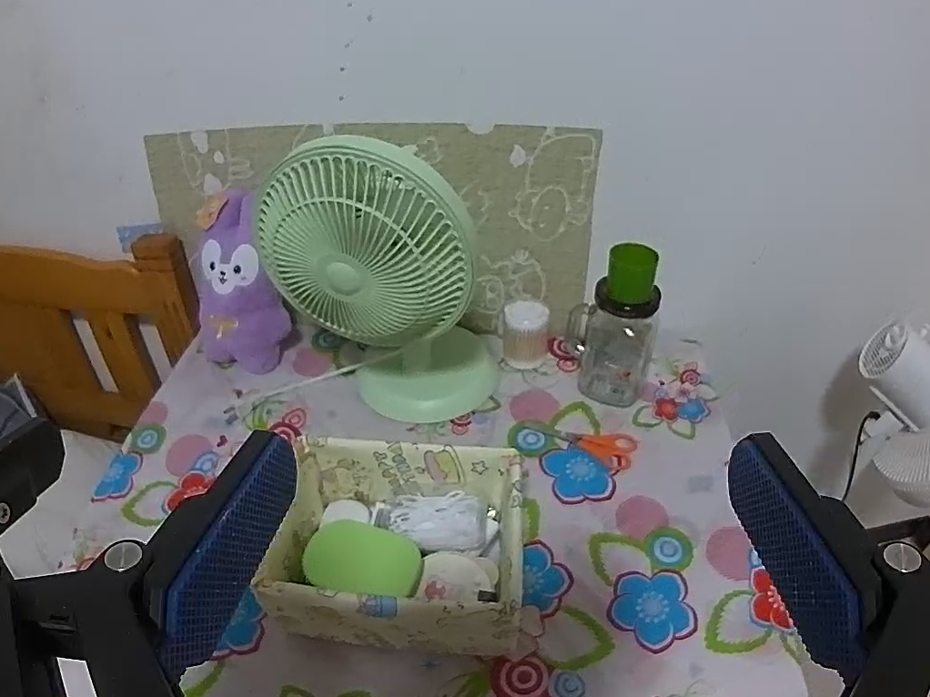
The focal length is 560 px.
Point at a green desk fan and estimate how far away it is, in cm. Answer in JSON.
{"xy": [369, 268], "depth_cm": 46.4}
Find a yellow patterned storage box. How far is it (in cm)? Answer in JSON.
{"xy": [387, 613], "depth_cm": 33.1}
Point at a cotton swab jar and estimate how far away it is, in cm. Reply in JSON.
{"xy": [524, 335], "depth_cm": 67.5}
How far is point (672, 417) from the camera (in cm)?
63.1
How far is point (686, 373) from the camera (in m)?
0.70
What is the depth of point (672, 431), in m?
0.61
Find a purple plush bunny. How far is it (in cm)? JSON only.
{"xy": [238, 286], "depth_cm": 63.0}
